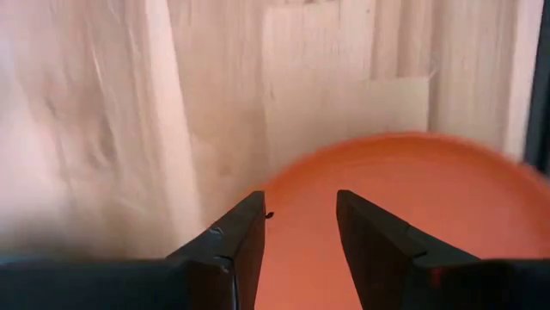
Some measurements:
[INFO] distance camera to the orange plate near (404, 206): 0.159 m
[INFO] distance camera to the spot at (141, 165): 0.167 m
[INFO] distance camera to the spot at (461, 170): 0.152 m
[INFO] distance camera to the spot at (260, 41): 0.152 m
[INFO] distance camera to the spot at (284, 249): 0.164 m
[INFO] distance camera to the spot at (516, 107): 0.160 m
